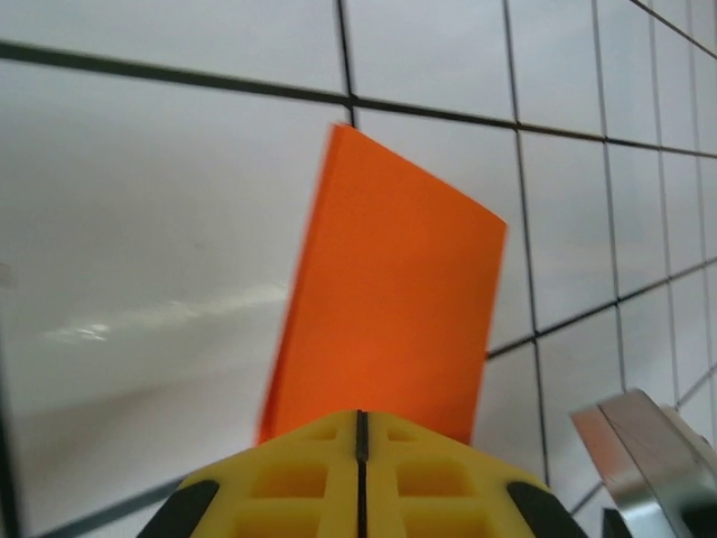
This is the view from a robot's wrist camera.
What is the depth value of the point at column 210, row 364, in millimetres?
113 millimeters.
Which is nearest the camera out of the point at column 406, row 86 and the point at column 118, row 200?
The point at column 118, row 200.
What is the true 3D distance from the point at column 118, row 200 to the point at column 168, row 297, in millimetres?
25 millimeters.
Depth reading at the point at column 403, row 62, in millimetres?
160 millimeters.
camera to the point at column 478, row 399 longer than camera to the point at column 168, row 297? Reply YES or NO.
YES.
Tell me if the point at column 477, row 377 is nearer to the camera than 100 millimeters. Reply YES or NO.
NO.
